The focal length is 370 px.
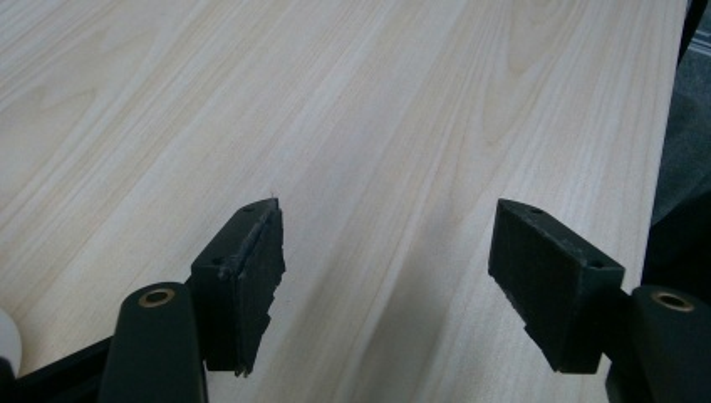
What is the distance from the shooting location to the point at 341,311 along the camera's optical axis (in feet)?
0.417

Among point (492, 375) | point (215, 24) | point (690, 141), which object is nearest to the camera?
point (492, 375)

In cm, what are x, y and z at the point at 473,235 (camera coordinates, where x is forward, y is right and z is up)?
(13.9, 4.5, -1.3)

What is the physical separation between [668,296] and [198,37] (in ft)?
0.652

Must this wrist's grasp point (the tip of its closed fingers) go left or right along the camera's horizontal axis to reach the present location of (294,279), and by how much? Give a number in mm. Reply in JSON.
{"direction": "left", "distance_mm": 32}

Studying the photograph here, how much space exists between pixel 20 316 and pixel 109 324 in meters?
0.031

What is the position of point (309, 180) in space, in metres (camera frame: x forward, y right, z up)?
(0.147, -0.019, 0.009)

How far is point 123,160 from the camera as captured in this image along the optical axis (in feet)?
0.490

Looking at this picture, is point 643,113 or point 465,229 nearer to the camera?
point 465,229

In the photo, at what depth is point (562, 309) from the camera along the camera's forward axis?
0.228 ft

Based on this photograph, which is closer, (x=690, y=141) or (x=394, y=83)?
(x=394, y=83)

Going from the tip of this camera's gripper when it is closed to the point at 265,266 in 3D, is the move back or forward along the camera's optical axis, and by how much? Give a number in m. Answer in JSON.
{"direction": "back", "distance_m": 0.028}

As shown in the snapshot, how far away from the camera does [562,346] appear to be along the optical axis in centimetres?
6.9

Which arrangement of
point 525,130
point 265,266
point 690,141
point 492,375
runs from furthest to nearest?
point 690,141, point 525,130, point 492,375, point 265,266

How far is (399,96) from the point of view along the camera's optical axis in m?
0.164

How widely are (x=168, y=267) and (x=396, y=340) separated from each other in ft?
0.281

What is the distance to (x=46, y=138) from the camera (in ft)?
0.502

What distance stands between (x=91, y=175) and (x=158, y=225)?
3.8cm

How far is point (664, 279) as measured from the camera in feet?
0.814

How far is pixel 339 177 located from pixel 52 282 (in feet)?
0.363

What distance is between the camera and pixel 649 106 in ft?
0.537

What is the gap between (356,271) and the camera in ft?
0.435

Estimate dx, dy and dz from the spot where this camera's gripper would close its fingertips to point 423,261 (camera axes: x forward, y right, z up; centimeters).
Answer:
(2.1, 1.5, -1.4)

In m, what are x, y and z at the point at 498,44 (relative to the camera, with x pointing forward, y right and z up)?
(0.177, 0.070, 0.077)

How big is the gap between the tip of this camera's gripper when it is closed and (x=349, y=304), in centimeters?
3.4

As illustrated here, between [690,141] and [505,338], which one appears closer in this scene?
[505,338]

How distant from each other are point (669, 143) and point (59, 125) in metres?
0.341
